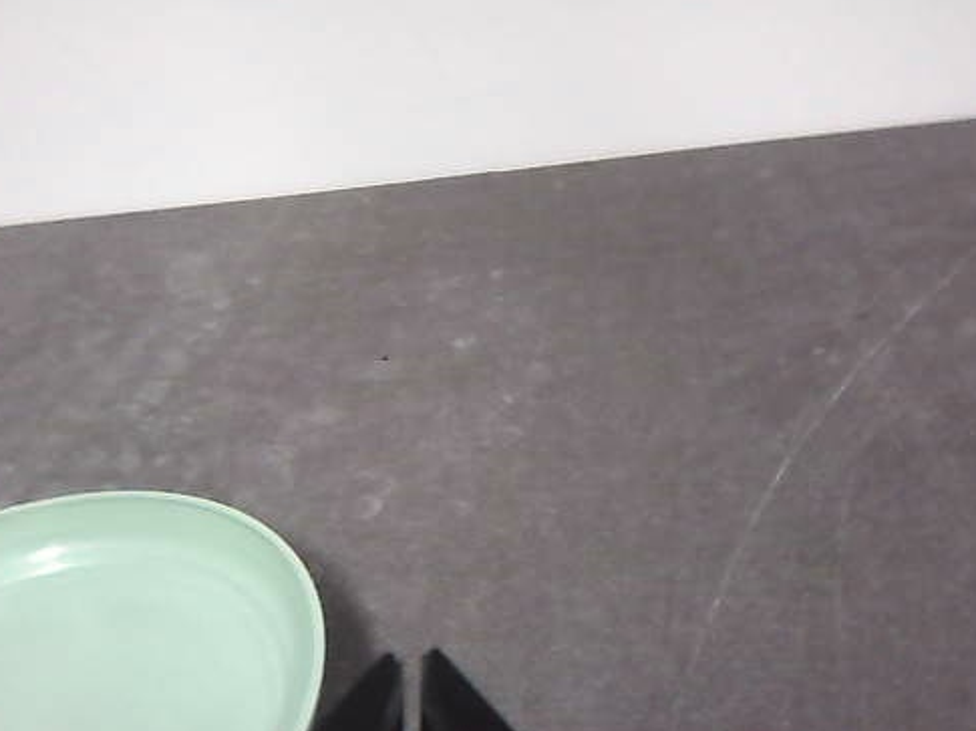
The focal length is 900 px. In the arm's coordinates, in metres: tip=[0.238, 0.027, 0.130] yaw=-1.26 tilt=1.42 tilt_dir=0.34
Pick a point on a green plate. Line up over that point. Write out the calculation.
Green plate: pixel (9, 709)
Going straight down, the gripper lands: below the image
Offset right in the image: about -0.152 m
Offset up in the image: about 0.122 m
Image right, in the arm's axes = (cos(yaw), sin(yaw)) = (cos(-1.26), sin(-1.26)) = (0.306, -0.952)
Image up, in the arm's axes = (-sin(yaw), cos(yaw)) = (0.952, 0.306)
Move = offset right * image right + offset up * image up = -0.152 * (0.306, -0.952) + 0.122 * (0.952, 0.306) = (0.070, 0.182) m
Goal = tip + move = (0.238, 0.027) + (0.070, 0.182) = (0.308, 0.209) m
Distance to move = sqrt(0.070^2 + 0.182^2) = 0.195 m
Already lined up (within 0.02 m)? 0.195 >= 0.02, so no
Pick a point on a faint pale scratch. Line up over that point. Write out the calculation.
Faint pale scratch: pixel (785, 466)
Going straight down, the gripper lands: below the image
Offset right in the image: about 0.123 m
Offset up in the image: about 0.207 m
Image right, in the arm's axes = (cos(yaw), sin(yaw)) = (cos(-1.26), sin(-1.26)) = (0.306, -0.952)
Image up, in the arm's axes = (-sin(yaw), cos(yaw)) = (0.952, 0.306)
Move = offset right * image right + offset up * image up = 0.123 * (0.306, -0.952) + 0.207 * (0.952, 0.306) = (0.235, -0.054) m
Goal = tip + move = (0.238, 0.027) + (0.235, -0.054) = (0.473, -0.027) m
Distance to move = sqrt(0.235^2 + (-0.054)^2) = 0.241 m
Already lined up (within 0.02 m)? 0.241 >= 0.02, so no
